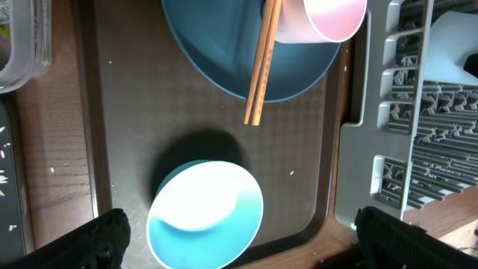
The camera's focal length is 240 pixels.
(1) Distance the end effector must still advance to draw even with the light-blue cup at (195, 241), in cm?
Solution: About 12.3 centimeters along the axis.
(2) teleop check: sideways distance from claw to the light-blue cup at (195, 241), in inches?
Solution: Looks like 2.0 inches left.
